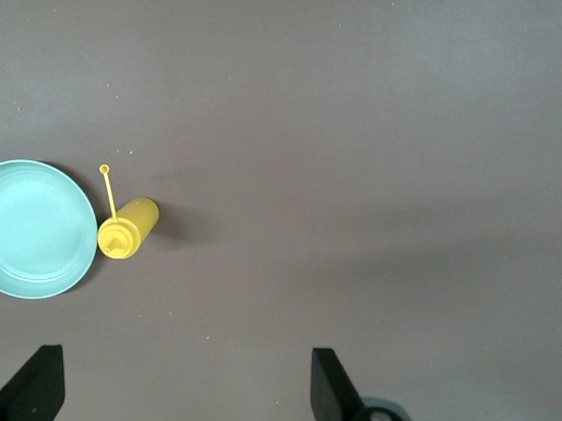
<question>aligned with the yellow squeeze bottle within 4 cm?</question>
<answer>Nope.</answer>
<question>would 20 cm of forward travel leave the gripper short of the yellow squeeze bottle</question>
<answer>Yep.</answer>
